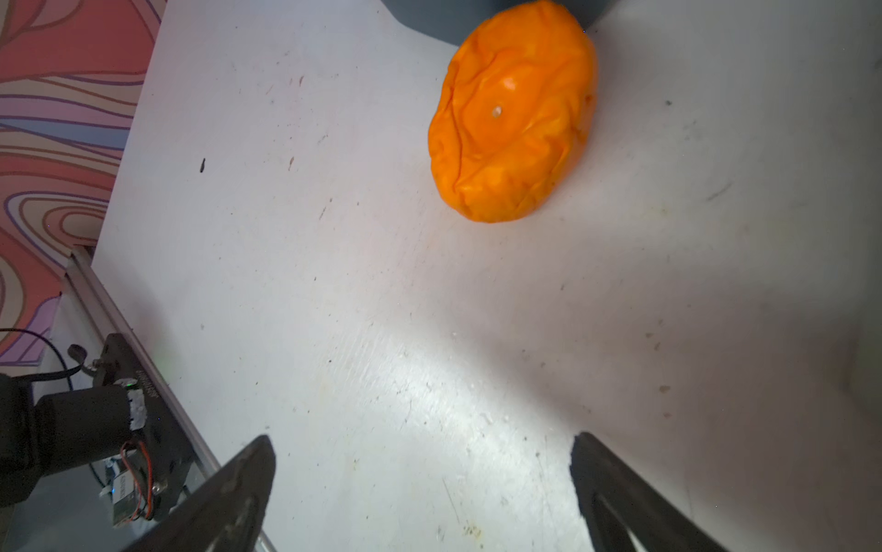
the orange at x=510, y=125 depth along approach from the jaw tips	72 millimeters
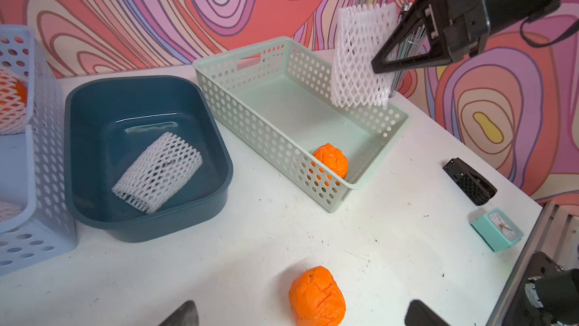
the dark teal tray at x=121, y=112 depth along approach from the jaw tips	299 millimeters
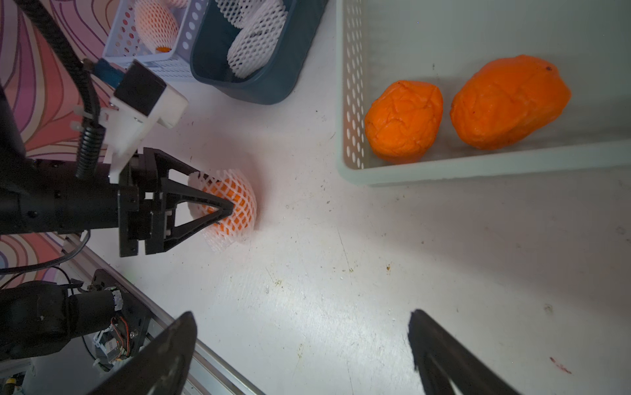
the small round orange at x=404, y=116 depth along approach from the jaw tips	129 millimeters
